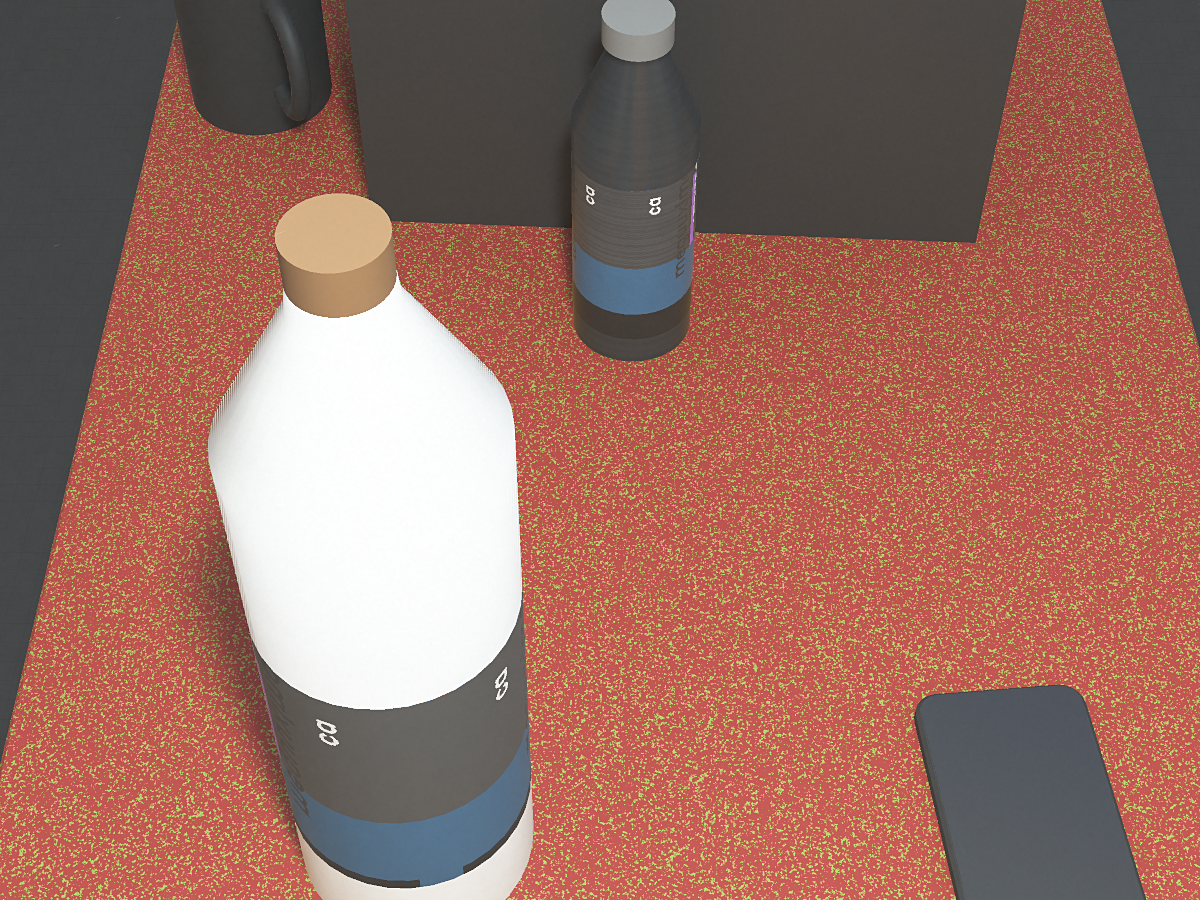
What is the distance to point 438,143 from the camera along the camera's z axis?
2.964ft

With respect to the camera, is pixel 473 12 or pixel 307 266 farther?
pixel 473 12

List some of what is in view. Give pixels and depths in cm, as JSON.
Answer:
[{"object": "bottle", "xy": [380, 572], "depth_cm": 52.4}]

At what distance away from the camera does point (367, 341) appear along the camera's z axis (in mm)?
495

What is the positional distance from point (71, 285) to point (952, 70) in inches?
44.93

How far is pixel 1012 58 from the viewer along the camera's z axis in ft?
2.78

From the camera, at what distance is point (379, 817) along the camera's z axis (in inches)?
24.61

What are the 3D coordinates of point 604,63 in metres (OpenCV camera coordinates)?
(0.002, -0.159, 0.779)

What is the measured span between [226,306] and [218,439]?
38.4cm

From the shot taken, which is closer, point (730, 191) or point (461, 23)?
point (461, 23)

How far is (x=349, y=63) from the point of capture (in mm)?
1024

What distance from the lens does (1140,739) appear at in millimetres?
750

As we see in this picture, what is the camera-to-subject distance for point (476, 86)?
2.874 feet

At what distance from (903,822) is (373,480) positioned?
1.018 ft

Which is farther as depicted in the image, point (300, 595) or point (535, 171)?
point (535, 171)

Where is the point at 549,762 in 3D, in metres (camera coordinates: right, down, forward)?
(-0.020, 0.123, 0.742)

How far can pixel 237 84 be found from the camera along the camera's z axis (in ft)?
3.15

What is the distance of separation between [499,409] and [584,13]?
35.3 centimetres
